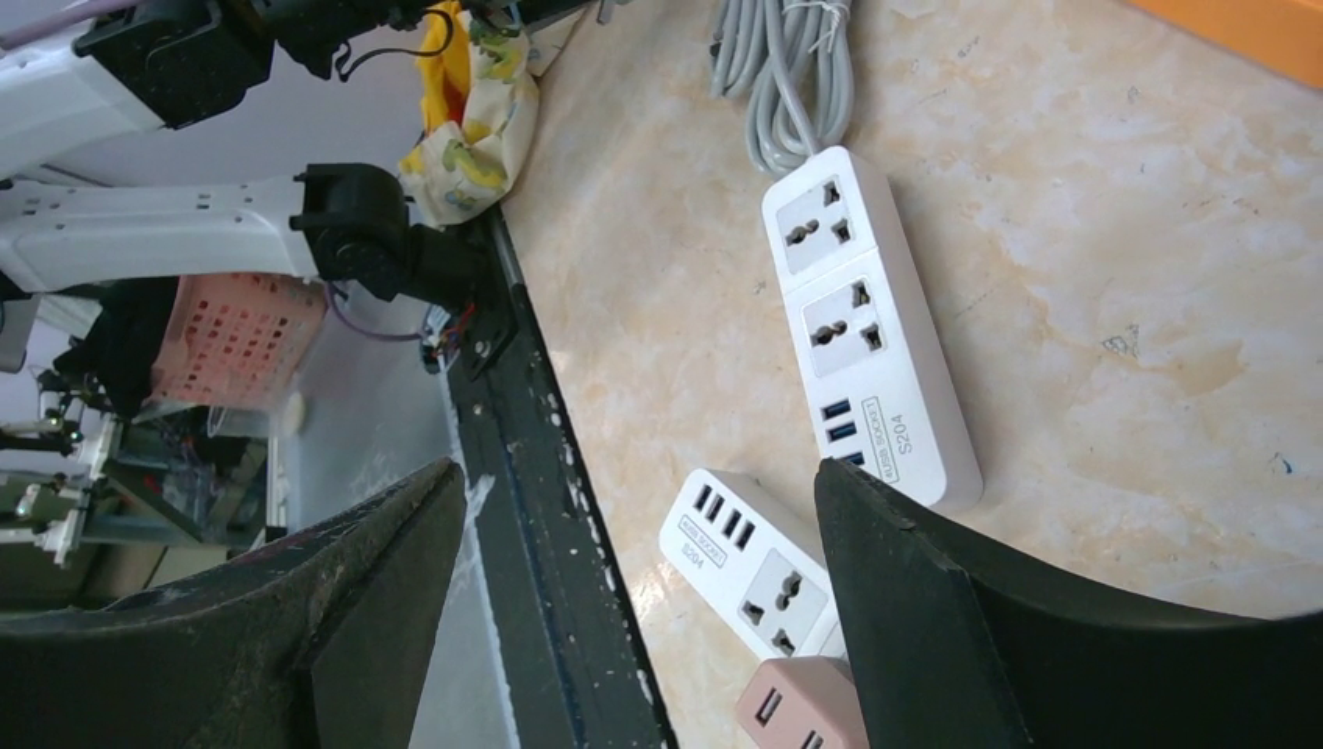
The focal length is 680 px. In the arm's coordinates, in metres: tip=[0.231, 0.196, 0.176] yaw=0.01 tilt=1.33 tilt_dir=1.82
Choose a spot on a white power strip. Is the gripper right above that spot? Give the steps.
White power strip: at (883, 406)
Going straight down, the gripper lands at: (949, 542)
Error right in the image ≈ -0.005 m
Error up in the image ≈ 0.048 m
Image right, in the arm's axes = (cos(yaw), sin(yaw)) = (cos(0.01), sin(0.01)) = (1.000, 0.010)
Image up, in the arm's axes = (-sin(yaw), cos(yaw)) = (-0.010, 1.000)
Move = error right * image right + error up * image up = -0.005 * (1.000, 0.010) + 0.048 * (-0.010, 1.000) = (-0.005, 0.048) m
Target = tip + move = (0.231, 0.196) + (-0.005, 0.048) = (0.226, 0.244) m
Length of the move = sqrt((-0.005)^2 + 0.048^2) = 0.048 m
Lined up (within 0.02 m)? 0.048 >= 0.02, so no
